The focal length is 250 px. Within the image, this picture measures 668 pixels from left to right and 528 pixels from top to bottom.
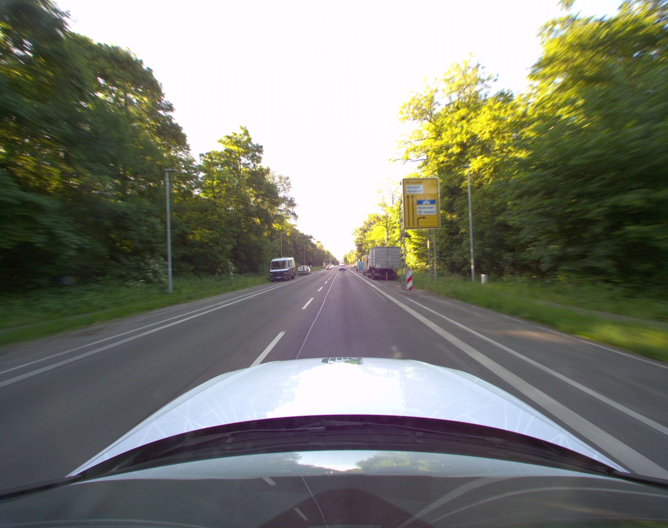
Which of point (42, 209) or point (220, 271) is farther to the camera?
point (220, 271)

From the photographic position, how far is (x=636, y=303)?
793 cm

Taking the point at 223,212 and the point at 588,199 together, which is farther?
the point at 223,212

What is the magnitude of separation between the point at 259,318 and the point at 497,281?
16705 mm

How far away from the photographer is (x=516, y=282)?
48.8 ft

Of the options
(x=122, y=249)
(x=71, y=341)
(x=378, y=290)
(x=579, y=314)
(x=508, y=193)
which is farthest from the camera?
(x=122, y=249)

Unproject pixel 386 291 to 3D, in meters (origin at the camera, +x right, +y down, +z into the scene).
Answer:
(2.60, 1.58, 13.72)

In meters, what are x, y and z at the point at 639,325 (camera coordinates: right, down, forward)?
(6.51, 1.33, 5.40)

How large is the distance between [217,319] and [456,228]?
21.8m

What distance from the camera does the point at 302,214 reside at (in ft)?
191

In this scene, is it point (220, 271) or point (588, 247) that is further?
point (220, 271)

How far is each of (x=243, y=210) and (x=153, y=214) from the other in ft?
41.6

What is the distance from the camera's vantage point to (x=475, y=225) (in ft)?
60.5

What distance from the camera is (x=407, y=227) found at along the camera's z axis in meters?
14.2

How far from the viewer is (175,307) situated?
1113 centimetres

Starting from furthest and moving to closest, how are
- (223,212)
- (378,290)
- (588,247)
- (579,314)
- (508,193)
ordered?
1. (223,212)
2. (378,290)
3. (508,193)
4. (588,247)
5. (579,314)

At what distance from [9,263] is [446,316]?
19.7 metres

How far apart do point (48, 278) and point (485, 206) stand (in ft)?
87.3

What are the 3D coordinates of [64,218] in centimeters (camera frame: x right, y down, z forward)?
(-1334, -211, 1217)

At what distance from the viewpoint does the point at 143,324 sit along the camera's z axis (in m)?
7.61

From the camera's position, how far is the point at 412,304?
9.39 metres

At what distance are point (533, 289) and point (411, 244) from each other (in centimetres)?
2401

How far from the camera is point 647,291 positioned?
8867 millimetres
